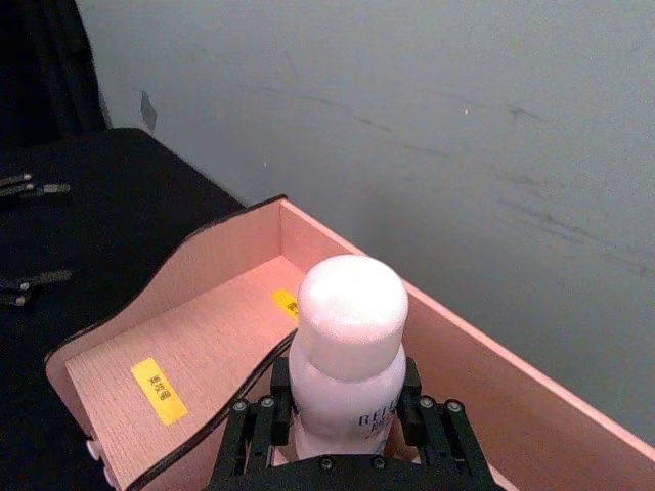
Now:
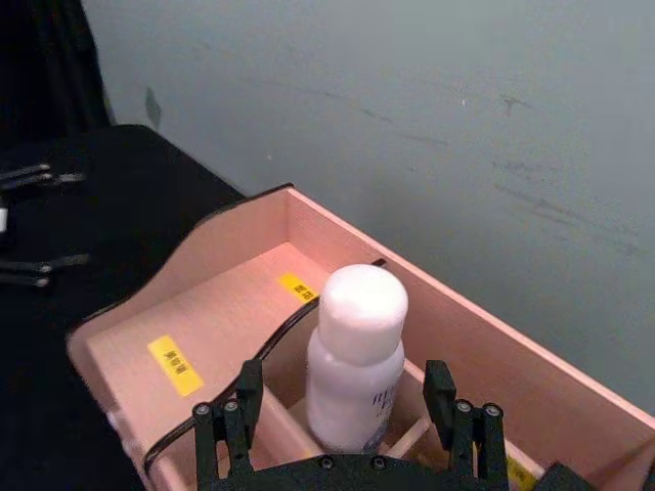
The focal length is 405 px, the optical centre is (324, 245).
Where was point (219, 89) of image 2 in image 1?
[214, 94]
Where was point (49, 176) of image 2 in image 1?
[32, 187]
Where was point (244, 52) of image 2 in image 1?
[238, 56]
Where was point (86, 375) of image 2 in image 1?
[66, 399]
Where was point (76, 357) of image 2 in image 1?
[53, 382]
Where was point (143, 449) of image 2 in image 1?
[124, 484]
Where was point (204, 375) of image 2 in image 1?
[188, 402]
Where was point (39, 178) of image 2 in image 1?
[20, 189]
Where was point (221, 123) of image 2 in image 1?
[216, 128]
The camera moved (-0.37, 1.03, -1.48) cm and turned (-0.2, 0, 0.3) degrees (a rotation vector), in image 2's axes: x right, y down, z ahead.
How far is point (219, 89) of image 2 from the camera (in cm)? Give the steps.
Same point in image 1: (214, 94)
Lens distortion: small
Corrected for the turn = (214, 94) rotated by (0.2, 0, -0.3) degrees = (213, 93)
Disparity in x = 213 - 219 = -6 px, too small to triangulate
Depth by eye ~ 52.2 cm
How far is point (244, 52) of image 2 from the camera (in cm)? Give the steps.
Same point in image 1: (238, 56)
Lens distortion: small
Corrected for the turn = (238, 56) rotated by (0.2, 0, -0.3) degrees = (237, 55)
Disparity in x = 237 - 244 = -7 px, too small to triangulate
Depth by eye ~ 45.1 cm
